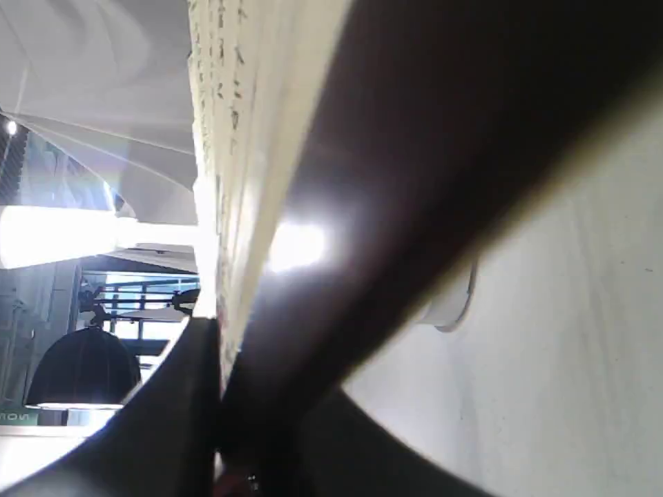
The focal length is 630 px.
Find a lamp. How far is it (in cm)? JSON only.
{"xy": [86, 375], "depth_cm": 356.1}
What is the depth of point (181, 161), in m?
2.15
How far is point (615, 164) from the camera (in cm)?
34.6
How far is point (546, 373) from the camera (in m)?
0.41
